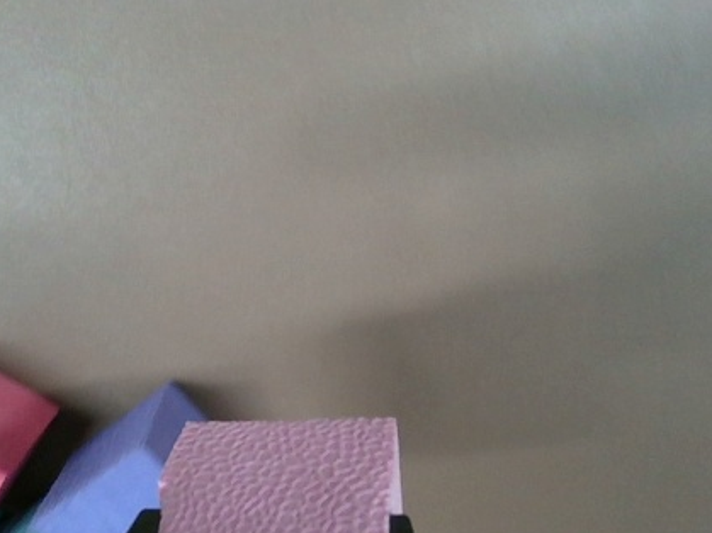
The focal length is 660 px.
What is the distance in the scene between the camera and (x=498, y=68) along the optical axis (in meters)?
0.269

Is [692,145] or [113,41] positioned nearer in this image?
[113,41]

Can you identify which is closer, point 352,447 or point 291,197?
point 352,447

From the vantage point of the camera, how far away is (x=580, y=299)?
0.960 ft

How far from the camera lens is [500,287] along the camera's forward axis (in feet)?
0.946

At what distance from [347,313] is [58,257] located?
0.124 metres

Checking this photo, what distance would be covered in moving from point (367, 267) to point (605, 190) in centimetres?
10.4

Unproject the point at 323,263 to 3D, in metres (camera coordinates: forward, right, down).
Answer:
(0.280, -0.014, -0.001)

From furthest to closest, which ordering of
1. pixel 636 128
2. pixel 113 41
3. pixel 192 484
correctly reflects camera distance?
1. pixel 636 128
2. pixel 113 41
3. pixel 192 484

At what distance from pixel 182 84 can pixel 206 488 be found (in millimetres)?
169

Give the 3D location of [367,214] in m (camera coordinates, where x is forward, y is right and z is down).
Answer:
(0.277, 0.005, -0.021)

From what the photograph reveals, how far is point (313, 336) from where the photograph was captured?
0.939 ft

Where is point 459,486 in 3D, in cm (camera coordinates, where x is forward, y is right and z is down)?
(30.8, 4.9, 10.4)

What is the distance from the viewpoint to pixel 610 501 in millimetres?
317

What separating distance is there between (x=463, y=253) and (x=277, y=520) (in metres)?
0.169

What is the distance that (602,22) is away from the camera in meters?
0.268

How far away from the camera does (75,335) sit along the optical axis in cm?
27.7

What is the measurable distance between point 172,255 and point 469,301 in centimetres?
12.8

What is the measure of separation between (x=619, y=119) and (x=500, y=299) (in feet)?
0.283

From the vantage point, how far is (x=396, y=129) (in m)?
0.270

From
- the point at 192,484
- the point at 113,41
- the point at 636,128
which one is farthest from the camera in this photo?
the point at 636,128

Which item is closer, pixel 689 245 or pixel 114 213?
pixel 114 213

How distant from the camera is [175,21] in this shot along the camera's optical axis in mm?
254
